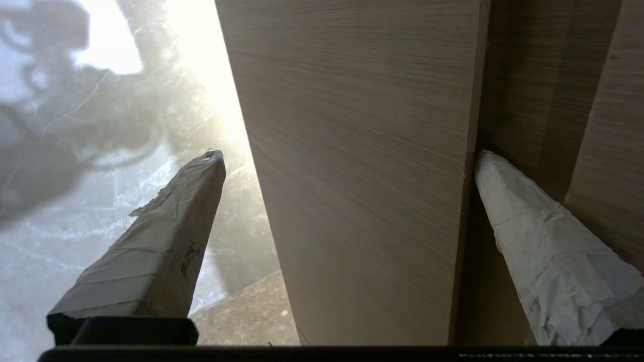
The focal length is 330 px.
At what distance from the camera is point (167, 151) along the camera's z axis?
0.505 metres

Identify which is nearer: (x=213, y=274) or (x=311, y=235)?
(x=311, y=235)

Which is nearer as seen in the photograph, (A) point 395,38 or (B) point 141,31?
(A) point 395,38

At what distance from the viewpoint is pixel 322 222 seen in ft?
0.808

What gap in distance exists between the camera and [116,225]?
500mm

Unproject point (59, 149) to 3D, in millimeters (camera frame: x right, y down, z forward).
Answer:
(-355, -43, 429)

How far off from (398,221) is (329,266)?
11.7cm

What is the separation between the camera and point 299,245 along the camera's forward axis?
0.313 m

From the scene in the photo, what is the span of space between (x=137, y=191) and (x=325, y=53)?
0.449 m

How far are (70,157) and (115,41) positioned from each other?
0.169 meters

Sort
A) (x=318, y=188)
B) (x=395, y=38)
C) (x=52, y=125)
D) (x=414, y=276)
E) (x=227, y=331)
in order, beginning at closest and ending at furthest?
1. (x=395, y=38)
2. (x=414, y=276)
3. (x=318, y=188)
4. (x=52, y=125)
5. (x=227, y=331)

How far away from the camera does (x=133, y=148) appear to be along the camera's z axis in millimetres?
477

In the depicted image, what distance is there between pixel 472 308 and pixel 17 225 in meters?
0.560

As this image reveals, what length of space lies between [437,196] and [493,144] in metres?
0.029

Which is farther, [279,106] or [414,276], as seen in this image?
[279,106]

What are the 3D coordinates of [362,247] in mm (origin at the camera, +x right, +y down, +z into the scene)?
(24, 42, 207)

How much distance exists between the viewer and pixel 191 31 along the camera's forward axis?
18.49 inches

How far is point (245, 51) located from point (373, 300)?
0.700ft

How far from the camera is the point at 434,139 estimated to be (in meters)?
0.126

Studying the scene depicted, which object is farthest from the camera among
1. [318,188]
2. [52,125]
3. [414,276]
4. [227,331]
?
[227,331]

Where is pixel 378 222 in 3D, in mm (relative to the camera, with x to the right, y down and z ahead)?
(30, 23, 181)

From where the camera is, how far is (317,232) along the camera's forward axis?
0.856 ft

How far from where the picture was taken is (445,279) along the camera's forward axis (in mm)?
149
